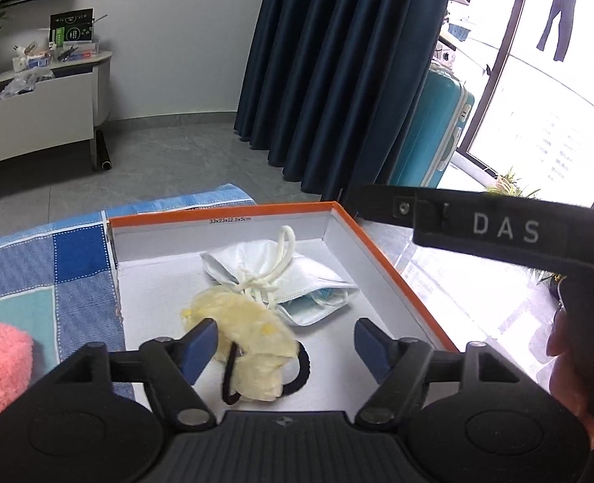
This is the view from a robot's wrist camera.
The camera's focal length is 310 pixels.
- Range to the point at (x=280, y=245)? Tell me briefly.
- The depth of the point at (x=280, y=245) is 237 millimetres.
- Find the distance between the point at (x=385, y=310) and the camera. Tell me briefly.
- The depth of the point at (x=385, y=310) is 268 millimetres.
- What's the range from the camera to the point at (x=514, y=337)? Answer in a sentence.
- In this image, the depth of the point at (x=514, y=337) is roughly 932 millimetres.
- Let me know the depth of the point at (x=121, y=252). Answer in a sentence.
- The image puts the point at (x=121, y=252) at a depth of 248 millimetres.
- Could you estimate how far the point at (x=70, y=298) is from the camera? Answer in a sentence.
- The z-distance from the camera to the point at (x=70, y=298) is 211 millimetres.
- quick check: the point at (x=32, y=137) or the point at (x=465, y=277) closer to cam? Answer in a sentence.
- Of the point at (x=465, y=277) and the point at (x=32, y=137), the one nearer the lens is the point at (x=32, y=137).
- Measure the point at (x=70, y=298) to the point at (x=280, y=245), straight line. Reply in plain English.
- Straight-line distance, the point at (x=70, y=298) to the point at (x=280, y=245): 188 millimetres.
